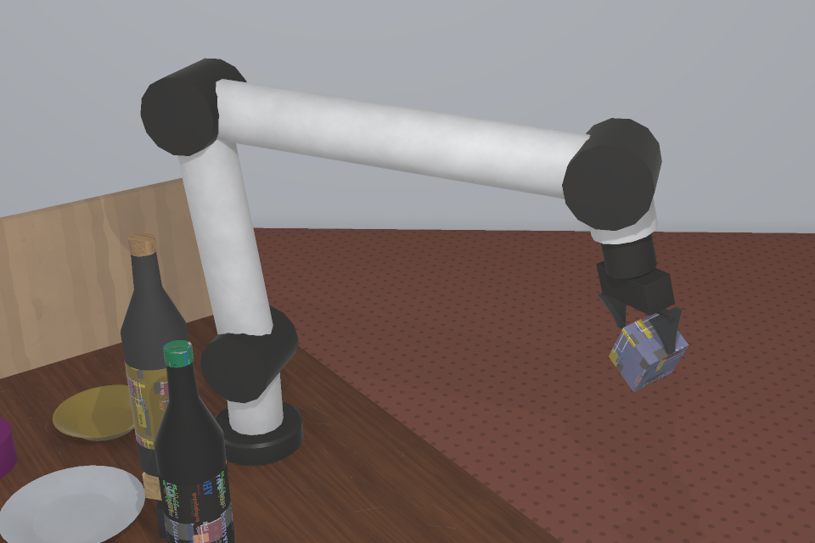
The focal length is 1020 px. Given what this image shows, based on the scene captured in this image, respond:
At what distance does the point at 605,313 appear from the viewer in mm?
3249

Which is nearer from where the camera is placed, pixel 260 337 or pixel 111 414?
pixel 260 337

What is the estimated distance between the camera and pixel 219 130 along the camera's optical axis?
1229 millimetres

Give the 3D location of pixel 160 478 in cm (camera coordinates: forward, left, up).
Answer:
(112.4, 27.2, -22.9)

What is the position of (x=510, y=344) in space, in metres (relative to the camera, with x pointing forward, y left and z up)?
(3.073, -0.311, -0.219)

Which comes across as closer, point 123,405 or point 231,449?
point 231,449

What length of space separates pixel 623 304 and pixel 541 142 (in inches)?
9.80

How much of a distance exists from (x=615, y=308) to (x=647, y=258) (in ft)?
0.370

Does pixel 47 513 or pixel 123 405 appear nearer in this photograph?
pixel 47 513

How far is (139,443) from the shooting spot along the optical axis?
1.239 metres

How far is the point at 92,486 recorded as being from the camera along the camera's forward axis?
134.9 cm

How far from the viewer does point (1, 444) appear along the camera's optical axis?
1.373 m

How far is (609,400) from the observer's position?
9.082ft

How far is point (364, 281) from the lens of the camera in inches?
137.97

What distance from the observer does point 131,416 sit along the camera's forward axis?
4.965 ft

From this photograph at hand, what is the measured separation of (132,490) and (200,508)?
24.1 cm

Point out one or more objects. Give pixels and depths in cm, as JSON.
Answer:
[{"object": "plate", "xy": [96, 413], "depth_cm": 152.1}]

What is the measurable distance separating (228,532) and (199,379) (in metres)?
0.484
